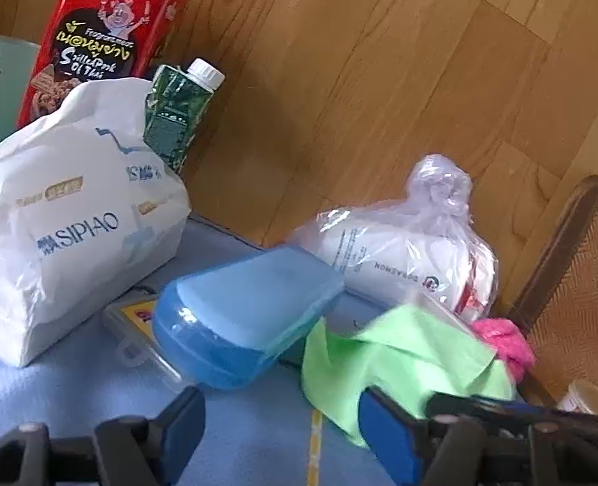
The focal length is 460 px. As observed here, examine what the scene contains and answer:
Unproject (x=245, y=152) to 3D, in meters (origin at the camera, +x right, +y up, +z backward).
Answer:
(-0.053, 0.091, -0.448)

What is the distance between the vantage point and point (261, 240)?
1.540ft

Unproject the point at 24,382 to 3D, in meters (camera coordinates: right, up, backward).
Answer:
(-0.106, -0.051, -0.147)

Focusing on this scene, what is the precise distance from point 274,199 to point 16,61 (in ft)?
0.927

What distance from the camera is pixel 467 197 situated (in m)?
0.391

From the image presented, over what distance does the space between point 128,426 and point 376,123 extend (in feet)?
1.307

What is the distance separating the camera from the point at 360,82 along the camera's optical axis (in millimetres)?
424

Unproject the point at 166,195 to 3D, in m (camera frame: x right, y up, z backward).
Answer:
(-0.077, 0.028, -0.259)

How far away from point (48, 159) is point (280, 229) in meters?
0.315

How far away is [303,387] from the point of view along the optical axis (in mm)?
227

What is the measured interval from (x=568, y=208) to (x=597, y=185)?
0.049m

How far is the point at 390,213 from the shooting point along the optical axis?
379 millimetres

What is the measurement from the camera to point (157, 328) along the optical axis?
17.6 cm

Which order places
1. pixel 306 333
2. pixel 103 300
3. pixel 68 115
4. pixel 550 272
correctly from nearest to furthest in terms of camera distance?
pixel 68 115 < pixel 103 300 < pixel 306 333 < pixel 550 272

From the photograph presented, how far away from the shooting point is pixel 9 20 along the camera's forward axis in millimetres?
383

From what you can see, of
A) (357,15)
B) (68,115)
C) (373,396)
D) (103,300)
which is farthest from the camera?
(357,15)

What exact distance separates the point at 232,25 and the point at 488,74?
0.840 feet

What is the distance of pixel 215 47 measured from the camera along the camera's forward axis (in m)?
0.414

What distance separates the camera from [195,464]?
0.519 ft

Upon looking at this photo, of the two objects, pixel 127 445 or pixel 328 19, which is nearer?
pixel 127 445

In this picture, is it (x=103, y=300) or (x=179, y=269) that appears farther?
(x=179, y=269)

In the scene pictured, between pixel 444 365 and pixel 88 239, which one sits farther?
pixel 444 365

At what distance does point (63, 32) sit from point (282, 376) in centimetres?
28.8
